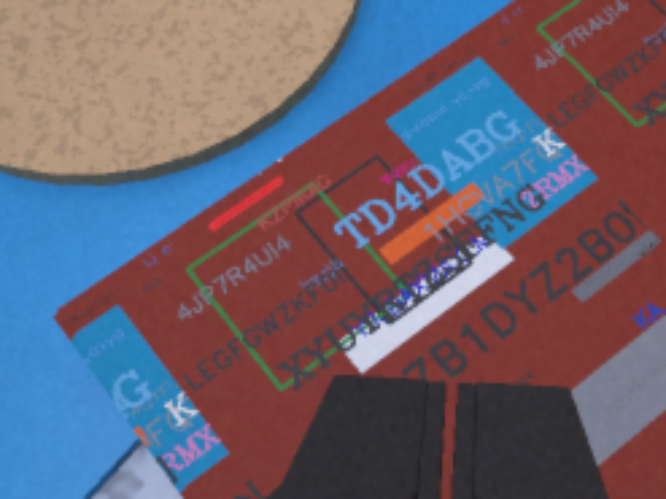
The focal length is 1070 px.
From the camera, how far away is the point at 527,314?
160mm

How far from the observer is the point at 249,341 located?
164 millimetres

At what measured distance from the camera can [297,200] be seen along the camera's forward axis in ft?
0.57

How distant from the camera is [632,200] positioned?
16.6 cm

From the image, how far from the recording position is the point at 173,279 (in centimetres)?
17.0
